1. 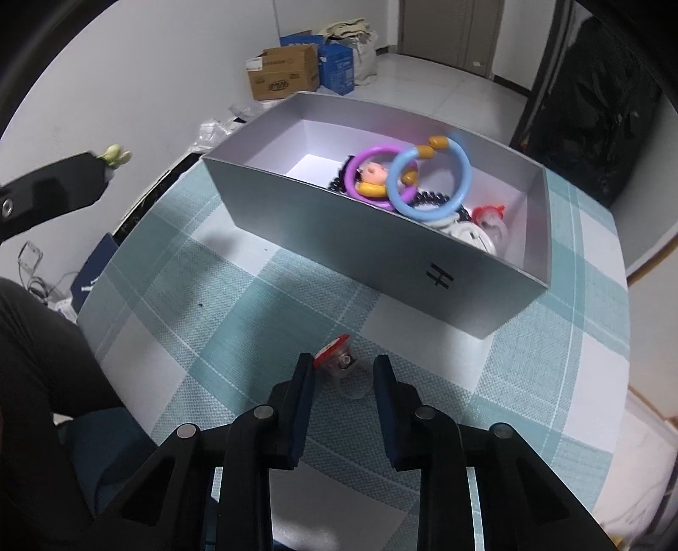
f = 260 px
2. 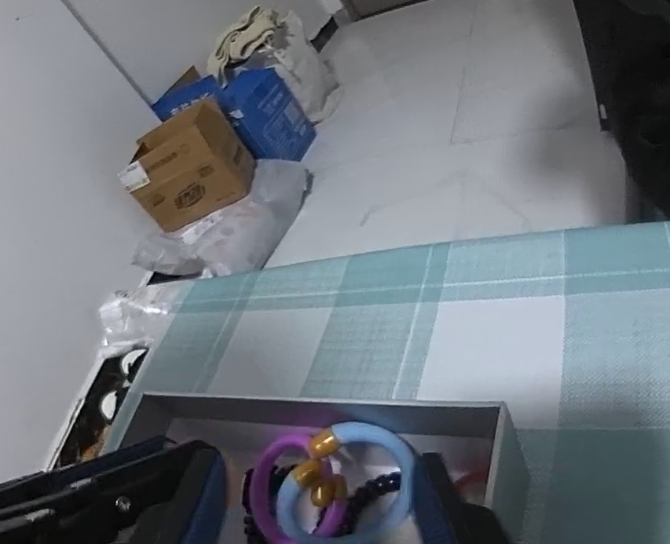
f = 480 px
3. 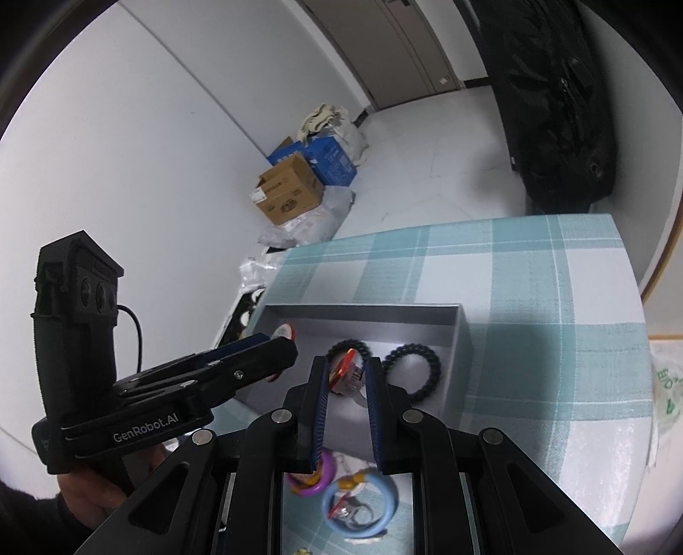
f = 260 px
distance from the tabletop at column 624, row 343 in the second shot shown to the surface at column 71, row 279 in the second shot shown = 1.14 m.
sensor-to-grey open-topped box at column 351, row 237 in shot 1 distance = 0.12 m.
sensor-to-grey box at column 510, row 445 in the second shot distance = 0.14 m.
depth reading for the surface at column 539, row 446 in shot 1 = 0.10 m.
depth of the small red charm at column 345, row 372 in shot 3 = 0.13 m.
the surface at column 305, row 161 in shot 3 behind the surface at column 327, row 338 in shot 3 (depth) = 0.85 m.
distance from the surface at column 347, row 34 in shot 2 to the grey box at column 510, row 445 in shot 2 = 2.41 m.
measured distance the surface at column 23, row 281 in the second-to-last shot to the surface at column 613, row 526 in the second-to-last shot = 1.14 m.
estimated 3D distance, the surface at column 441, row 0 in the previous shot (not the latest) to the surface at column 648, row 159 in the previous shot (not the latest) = 2.07 m.
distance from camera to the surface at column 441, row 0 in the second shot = 2.03 m.
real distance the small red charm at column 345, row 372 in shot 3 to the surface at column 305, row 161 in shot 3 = 1.20 m.
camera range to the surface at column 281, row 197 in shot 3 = 1.08 m.
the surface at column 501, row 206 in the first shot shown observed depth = 0.15 m.
